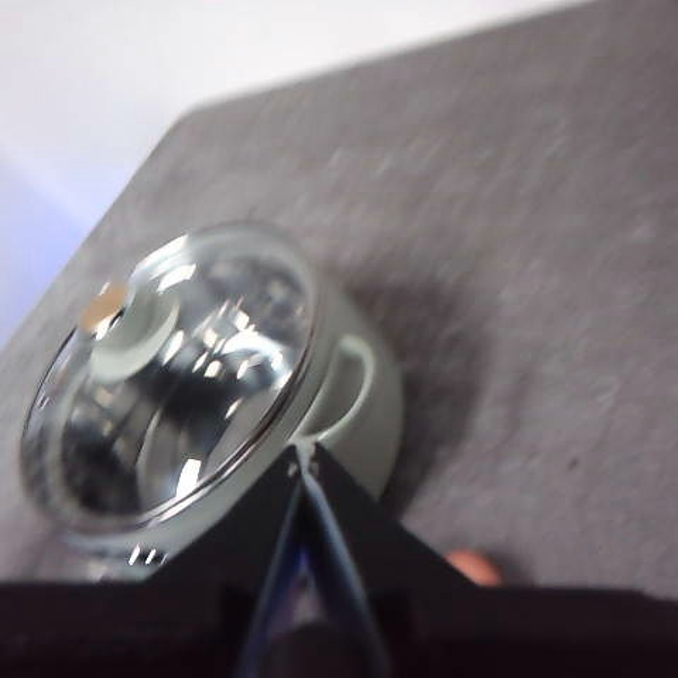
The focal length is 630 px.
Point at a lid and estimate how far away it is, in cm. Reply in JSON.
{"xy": [175, 367], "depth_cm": 49.8}
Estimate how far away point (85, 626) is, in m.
0.05
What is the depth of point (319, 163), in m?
0.74
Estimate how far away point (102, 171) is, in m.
1.34
